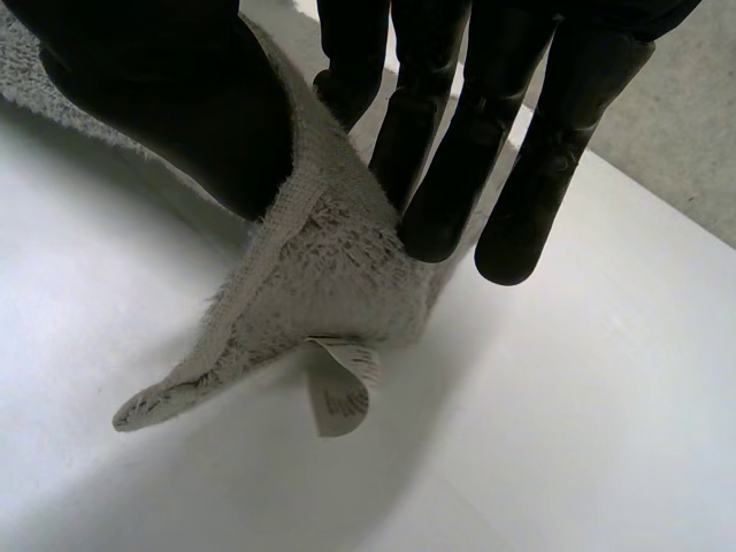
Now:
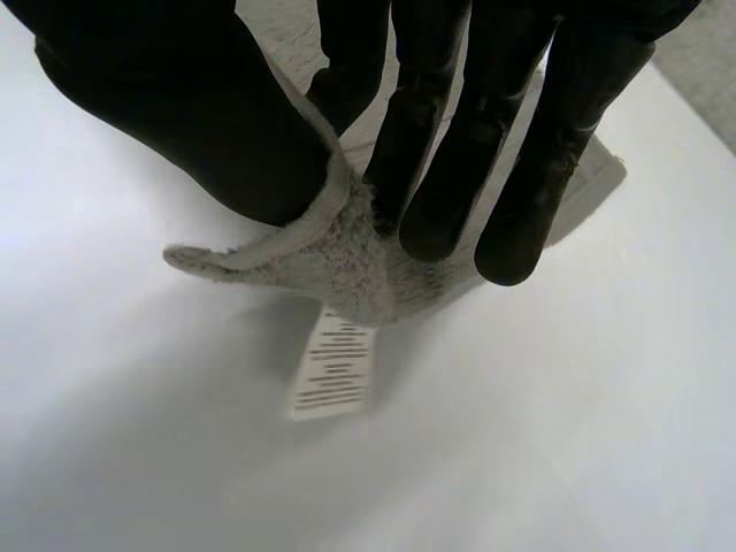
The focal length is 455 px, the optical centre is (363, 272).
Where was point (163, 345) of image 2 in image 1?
out of view
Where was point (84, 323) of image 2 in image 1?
out of view
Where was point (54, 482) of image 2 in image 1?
out of view
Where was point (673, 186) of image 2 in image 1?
[629, 238]
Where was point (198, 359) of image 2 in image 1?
out of view
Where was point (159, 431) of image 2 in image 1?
out of view
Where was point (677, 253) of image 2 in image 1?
[665, 308]
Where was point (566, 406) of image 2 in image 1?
out of view
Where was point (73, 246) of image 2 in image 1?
out of view
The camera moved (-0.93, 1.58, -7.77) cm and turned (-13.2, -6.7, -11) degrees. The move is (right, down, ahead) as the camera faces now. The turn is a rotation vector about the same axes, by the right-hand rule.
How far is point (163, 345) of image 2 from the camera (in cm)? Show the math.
In image 1: out of view, so can't triangulate
Depth by eye: about 21.5 cm
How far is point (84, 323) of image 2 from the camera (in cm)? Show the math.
In image 1: out of view, so can't triangulate
Depth by eye: about 20.7 cm
